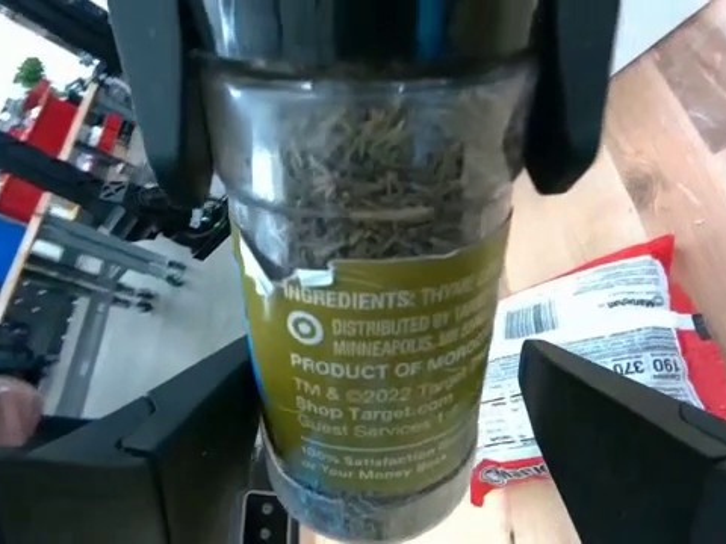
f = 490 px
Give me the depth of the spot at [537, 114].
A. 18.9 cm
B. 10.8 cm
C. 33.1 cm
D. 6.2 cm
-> D
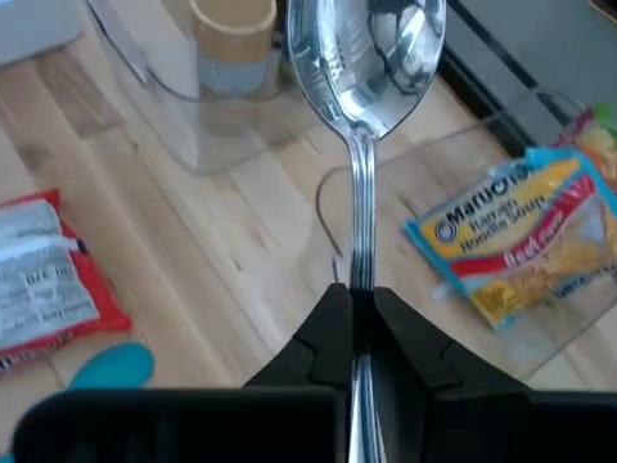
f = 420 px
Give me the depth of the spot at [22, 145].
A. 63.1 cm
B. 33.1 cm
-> B
